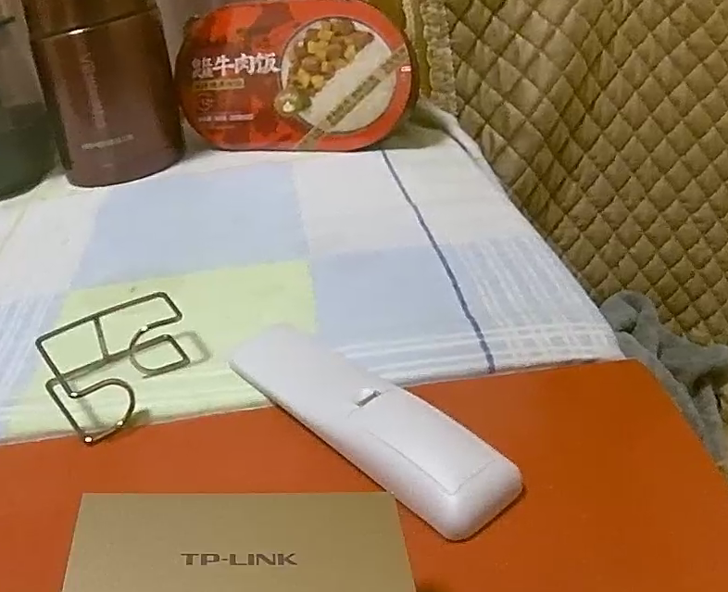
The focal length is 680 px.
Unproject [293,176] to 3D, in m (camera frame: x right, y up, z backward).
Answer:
(-0.052, 0.092, -0.526)

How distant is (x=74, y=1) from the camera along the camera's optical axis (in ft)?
1.59

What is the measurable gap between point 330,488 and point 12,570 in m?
0.12

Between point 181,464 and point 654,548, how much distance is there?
186 mm

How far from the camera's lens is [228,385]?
12.14 inches

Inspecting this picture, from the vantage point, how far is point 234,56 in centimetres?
56.1

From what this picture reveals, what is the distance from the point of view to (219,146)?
1.933 ft

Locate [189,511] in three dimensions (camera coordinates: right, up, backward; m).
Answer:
(-0.039, -0.049, -0.148)

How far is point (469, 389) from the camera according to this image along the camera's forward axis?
11.75 inches

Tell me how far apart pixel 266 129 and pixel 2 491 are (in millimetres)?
395

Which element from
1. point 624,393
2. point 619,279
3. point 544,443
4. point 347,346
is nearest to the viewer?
point 544,443

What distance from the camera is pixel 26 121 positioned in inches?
21.89

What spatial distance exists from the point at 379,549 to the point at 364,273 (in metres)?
0.26

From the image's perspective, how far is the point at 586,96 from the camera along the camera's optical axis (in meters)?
0.65

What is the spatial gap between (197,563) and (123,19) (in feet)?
1.61

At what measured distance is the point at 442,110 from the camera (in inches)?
23.82

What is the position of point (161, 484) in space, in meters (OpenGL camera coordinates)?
(-0.079, -0.073, -0.256)

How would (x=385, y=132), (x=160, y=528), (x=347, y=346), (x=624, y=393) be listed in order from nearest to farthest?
(x=160, y=528) < (x=624, y=393) < (x=347, y=346) < (x=385, y=132)

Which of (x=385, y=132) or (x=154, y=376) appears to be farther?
(x=385, y=132)

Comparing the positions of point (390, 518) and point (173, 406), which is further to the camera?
point (173, 406)

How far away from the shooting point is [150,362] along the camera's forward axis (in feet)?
1.07

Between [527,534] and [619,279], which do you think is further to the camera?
[619,279]

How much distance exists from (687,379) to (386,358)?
0.47m
